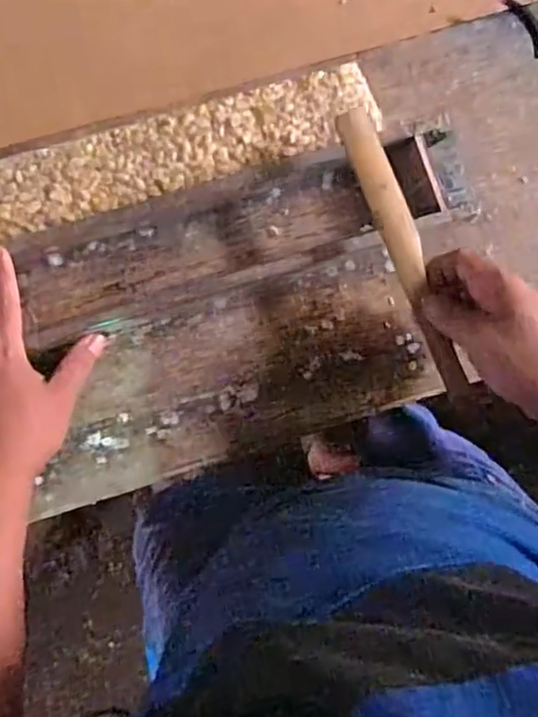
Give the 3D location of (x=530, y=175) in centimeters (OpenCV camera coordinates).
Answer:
(22.8, -16.4, 54.9)

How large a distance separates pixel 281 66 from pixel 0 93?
261 millimetres

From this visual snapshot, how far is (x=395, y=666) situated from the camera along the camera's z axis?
0.946ft

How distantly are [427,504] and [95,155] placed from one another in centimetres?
35.2

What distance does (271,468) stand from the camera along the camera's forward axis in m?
0.546

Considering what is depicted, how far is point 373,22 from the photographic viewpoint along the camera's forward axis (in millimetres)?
570

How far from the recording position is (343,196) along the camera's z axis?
544 millimetres

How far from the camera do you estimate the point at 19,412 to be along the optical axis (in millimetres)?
478

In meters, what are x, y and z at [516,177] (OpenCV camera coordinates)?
(0.215, -0.162, 0.548)

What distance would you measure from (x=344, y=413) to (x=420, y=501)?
13.7cm

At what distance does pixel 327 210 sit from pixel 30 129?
0.289 meters

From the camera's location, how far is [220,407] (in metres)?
0.548

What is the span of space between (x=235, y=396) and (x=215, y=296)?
83mm

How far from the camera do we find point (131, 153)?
1.650 feet

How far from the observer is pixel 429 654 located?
0.293 metres

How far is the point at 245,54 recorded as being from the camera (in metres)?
0.573

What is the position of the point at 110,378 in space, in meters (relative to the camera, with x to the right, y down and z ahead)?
(-0.127, 0.009, 0.538)

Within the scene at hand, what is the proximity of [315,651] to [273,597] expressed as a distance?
0.153ft
